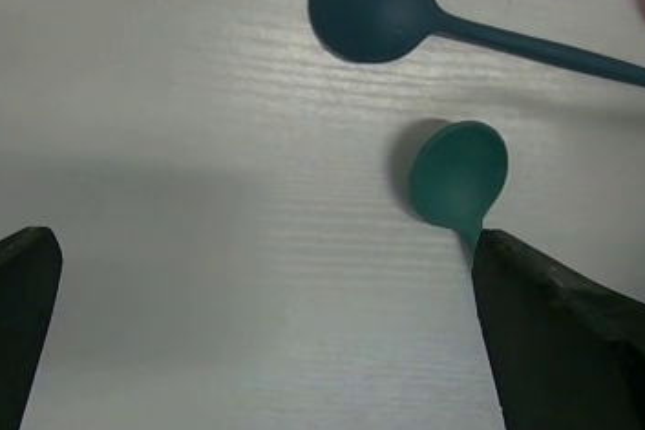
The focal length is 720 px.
If you rotated the image a half turn, which side of the dark blue spoon at 371,0 would the blue handle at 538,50 be on, right or left?
(A) left (B) right
A
Is the blue handle closer to the image's left edge than to its right edge?
(A) no (B) yes
A
Turning the camera which way, right or left, would succeed in moving the teal spoon at 457,178 toward the centre of the frame?
(A) left (B) right
B
Relative to the teal spoon at 457,178, is a leftward gripper move in the camera view a move toward or away from it?
(A) away from (B) toward
A
